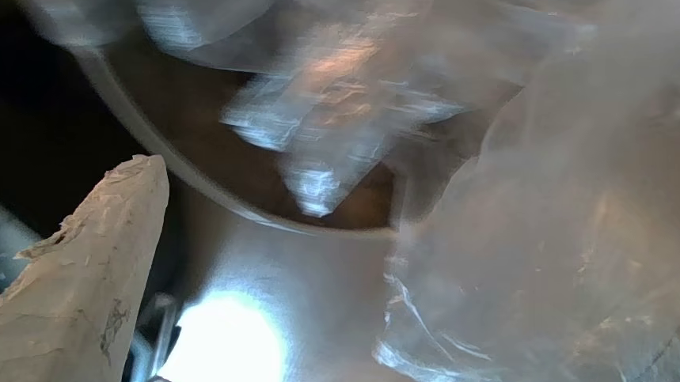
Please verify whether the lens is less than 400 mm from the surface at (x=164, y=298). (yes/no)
No.

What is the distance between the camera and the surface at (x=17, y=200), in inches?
Approximately 16.2 in.

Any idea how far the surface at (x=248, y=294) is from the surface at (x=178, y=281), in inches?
Approximately 4.6 in.

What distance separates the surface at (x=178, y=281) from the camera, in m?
Approximately 0.814 m.

